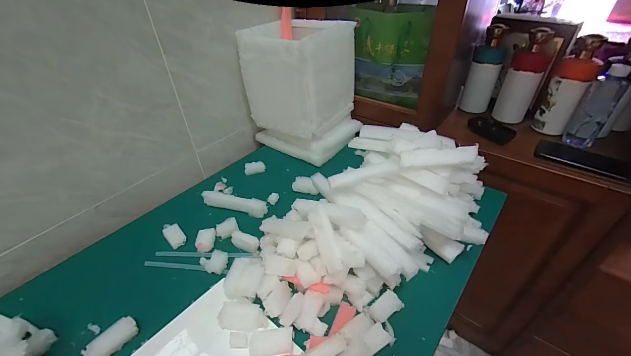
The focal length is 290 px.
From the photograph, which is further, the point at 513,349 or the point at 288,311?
the point at 513,349

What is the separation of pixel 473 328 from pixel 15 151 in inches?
51.99

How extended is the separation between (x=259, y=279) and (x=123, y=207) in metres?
0.38

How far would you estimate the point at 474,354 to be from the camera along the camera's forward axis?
1.03m

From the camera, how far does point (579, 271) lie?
69.5 centimetres

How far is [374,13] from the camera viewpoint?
732 millimetres

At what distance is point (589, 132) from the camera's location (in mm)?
662

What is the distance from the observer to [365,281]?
463 mm

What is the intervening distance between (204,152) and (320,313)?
501 mm

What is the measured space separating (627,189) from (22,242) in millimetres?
1111

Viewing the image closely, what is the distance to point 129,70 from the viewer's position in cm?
55.8

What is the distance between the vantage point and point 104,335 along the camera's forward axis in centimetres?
40.3

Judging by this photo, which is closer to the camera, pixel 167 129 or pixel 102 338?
pixel 102 338

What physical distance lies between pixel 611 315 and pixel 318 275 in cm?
79.1

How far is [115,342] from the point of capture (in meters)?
0.40

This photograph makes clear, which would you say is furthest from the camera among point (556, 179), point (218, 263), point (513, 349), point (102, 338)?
point (513, 349)

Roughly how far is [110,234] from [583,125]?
1053 mm

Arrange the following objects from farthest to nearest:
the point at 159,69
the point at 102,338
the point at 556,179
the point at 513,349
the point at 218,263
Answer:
the point at 513,349 → the point at 556,179 → the point at 159,69 → the point at 218,263 → the point at 102,338

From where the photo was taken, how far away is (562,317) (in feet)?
2.63

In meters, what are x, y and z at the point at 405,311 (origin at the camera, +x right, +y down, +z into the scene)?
(0.133, 0.198, 0.427)

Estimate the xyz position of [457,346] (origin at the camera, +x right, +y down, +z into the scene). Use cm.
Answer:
(51.8, 61.6, 105.4)

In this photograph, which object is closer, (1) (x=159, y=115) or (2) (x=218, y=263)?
(2) (x=218, y=263)

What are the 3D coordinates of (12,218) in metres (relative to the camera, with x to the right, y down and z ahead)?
(-0.512, 0.068, 0.487)
